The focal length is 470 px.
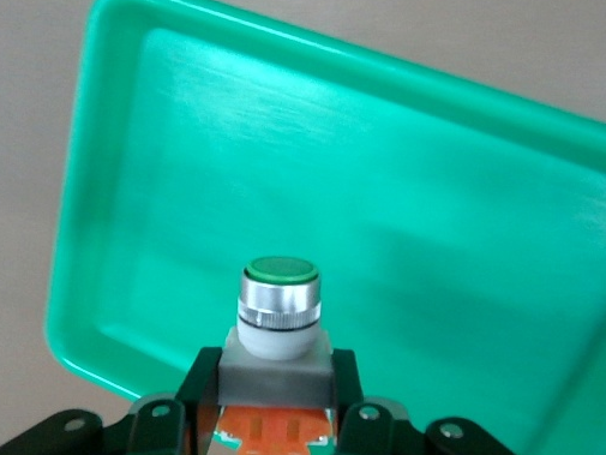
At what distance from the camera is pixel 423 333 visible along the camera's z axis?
272 mm

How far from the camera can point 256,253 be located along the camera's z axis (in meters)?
0.283

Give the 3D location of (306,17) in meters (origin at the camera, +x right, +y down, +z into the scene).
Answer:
(0.002, -0.109, 0.239)

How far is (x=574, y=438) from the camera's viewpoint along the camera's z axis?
0.255 metres

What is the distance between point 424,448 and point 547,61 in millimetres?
192

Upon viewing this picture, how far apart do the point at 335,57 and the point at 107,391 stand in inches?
11.23

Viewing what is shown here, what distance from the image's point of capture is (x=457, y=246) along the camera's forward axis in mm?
254

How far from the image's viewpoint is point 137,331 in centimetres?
32.2

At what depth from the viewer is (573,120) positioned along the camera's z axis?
0.671 feet

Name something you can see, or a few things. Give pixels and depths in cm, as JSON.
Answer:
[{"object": "orange block", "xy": [273, 433], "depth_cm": 14.5}]

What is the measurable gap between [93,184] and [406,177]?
7.25 inches

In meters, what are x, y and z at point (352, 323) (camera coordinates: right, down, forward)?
(0.030, 0.058, 0.281)

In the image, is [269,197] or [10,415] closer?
[269,197]

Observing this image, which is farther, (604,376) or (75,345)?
(75,345)

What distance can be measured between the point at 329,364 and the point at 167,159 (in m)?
0.181

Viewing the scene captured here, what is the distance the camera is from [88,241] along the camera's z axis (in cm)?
29.4

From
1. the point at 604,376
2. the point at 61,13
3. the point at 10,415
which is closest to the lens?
the point at 604,376

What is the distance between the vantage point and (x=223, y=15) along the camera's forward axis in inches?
8.71
